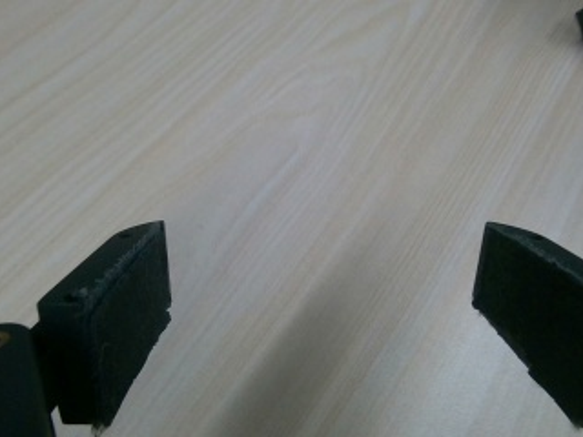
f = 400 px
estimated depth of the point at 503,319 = 9 centimetres
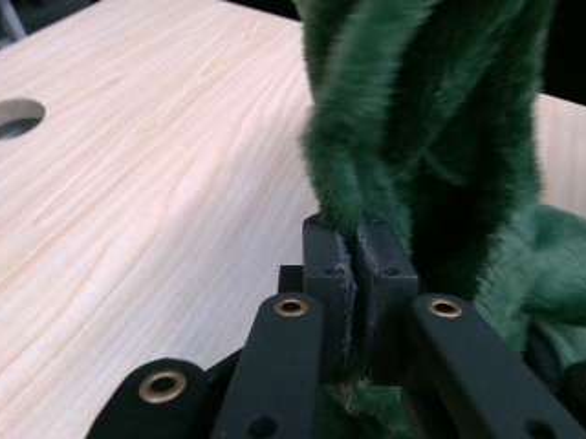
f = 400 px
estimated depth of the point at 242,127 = 30 centimetres
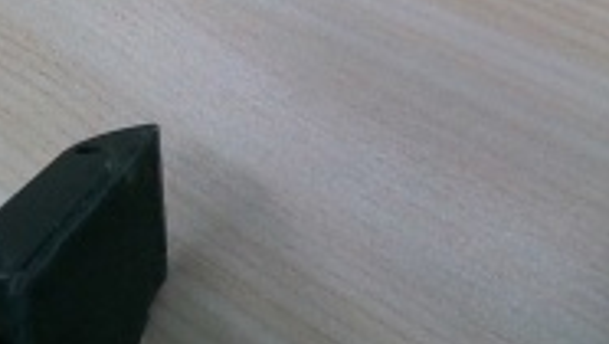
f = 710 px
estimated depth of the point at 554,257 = 10 centimetres
